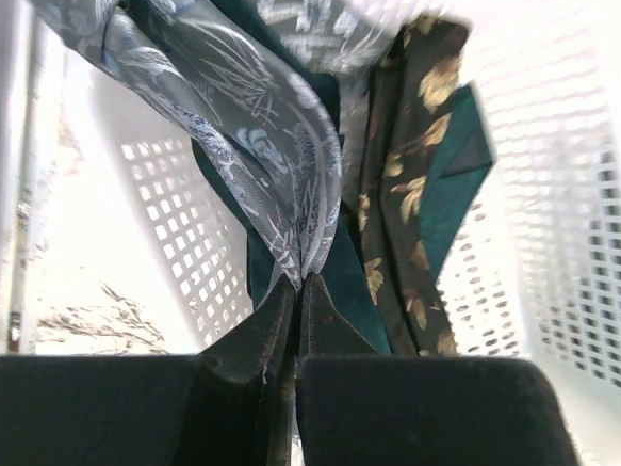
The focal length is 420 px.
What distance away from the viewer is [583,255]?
270 millimetres

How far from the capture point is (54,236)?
0.295 m

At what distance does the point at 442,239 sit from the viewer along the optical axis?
0.966 feet

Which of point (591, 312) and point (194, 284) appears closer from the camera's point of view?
point (194, 284)

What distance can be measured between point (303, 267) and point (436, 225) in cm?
19.0

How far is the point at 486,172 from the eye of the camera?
0.969ft

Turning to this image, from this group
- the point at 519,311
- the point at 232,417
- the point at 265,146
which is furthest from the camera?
the point at 519,311

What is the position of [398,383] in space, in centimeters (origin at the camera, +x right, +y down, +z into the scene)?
(0.7, 1.2, 3.2)

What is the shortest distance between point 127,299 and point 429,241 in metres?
0.223

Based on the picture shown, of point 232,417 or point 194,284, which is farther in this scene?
point 194,284

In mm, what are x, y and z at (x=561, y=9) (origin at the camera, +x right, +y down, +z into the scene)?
(133, -118, 214)

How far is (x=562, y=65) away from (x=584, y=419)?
0.243 metres

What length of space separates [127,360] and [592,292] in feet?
1.028

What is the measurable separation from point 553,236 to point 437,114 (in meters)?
0.132

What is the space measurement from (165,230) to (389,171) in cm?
13.2

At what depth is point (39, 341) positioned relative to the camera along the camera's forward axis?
1.020 ft

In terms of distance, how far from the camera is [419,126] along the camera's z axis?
23.7cm

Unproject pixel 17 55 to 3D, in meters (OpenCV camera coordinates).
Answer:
(-0.194, -0.117, 0.278)

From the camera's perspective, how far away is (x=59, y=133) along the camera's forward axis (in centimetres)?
28.1

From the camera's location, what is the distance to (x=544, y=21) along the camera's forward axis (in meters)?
0.226

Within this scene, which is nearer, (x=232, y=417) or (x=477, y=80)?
(x=232, y=417)

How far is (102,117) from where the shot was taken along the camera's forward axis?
19.3cm

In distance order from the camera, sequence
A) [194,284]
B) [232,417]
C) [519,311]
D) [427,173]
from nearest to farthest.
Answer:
[232,417], [194,284], [427,173], [519,311]
